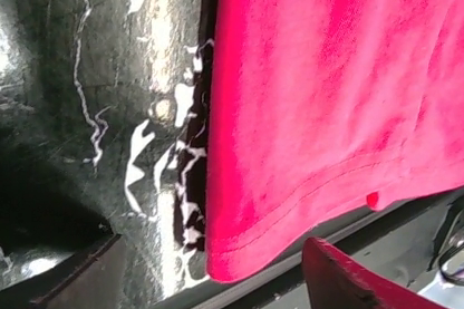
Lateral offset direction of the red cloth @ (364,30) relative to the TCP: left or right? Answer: right
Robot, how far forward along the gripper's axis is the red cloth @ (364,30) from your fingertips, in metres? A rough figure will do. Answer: 0.07 m.
